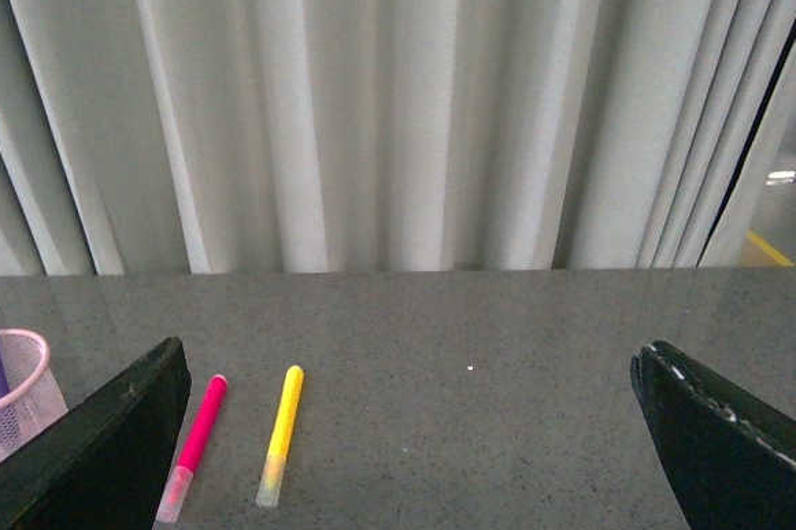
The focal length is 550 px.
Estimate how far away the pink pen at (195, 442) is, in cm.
45.7
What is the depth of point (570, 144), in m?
0.573
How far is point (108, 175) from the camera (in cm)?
61.4
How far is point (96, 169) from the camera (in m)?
0.598
